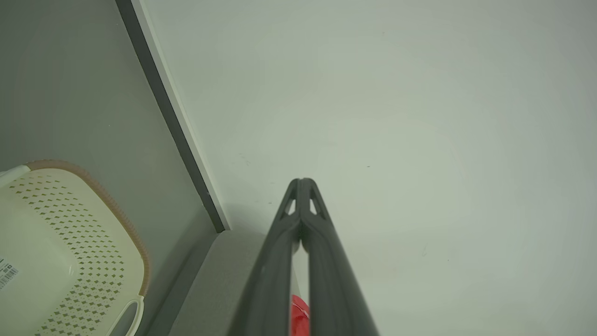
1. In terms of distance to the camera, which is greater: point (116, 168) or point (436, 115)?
point (436, 115)
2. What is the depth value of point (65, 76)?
16.2 inches
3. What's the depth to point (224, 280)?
25.7 inches
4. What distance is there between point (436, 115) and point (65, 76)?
33.2 inches
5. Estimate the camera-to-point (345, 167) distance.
27.8 inches
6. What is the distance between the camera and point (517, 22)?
18.4 inches
